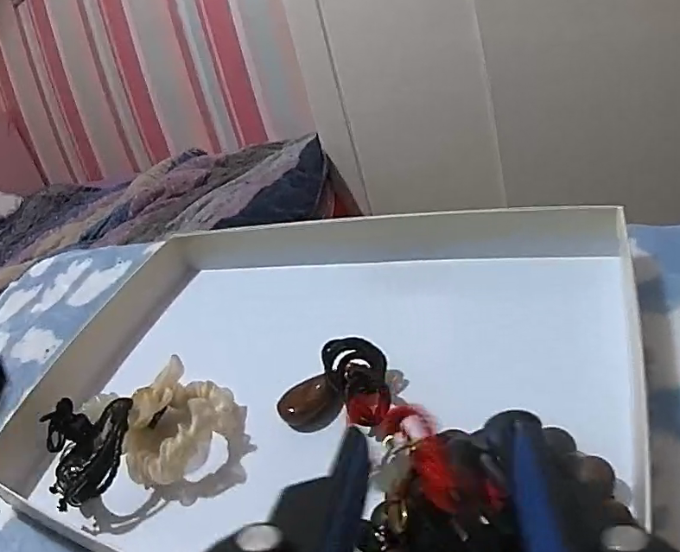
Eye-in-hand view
Of the spot at x=538, y=6 and the spot at x=329, y=236, the camera is farther from the spot at x=538, y=6.
Of the spot at x=517, y=55 and the spot at x=193, y=21, the camera is farther from the spot at x=193, y=21.
Of the spot at x=419, y=208 and the spot at x=139, y=271, the camera is farther from the spot at x=419, y=208.
The depth of the spot at x=451, y=245 is 12.7 in.
The straight-line distance between the spot at x=517, y=55 and the spot at x=419, y=208 is 16.1 in.
Between the spot at x=193, y=21 and the spot at x=538, y=6, the distance is 56.3 in.
